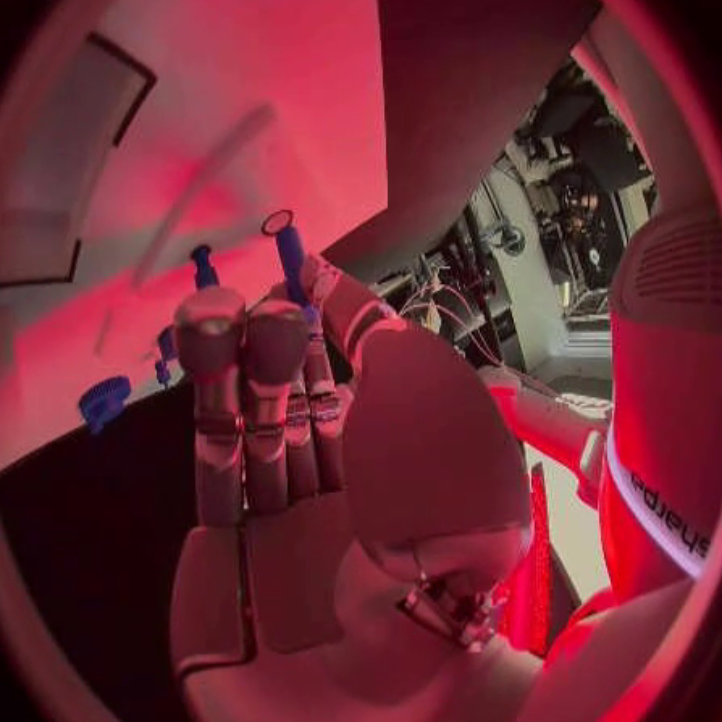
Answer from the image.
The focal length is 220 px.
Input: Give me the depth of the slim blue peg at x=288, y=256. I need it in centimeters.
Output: 12.6 cm.
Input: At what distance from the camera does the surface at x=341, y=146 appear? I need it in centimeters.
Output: 10.1 cm.
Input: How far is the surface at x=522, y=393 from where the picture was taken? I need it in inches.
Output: 15.2 in.
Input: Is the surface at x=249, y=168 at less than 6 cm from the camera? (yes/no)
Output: No.
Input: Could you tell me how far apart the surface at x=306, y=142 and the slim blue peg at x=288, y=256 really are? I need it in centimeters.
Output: 5.6 cm.
